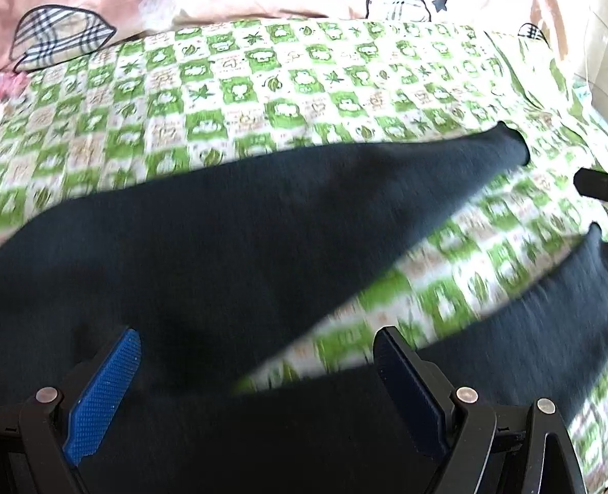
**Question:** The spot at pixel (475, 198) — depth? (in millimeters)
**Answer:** ~280 millimeters

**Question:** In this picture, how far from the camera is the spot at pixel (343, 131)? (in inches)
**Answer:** ~12.2 inches

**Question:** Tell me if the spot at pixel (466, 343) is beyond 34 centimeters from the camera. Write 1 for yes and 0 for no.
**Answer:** 0

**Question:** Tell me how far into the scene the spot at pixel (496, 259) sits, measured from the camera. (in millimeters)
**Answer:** ~234 millimeters

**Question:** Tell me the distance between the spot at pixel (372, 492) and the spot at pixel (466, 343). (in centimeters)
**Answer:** ~11.1 centimeters

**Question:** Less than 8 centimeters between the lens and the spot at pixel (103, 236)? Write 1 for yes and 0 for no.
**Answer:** 0

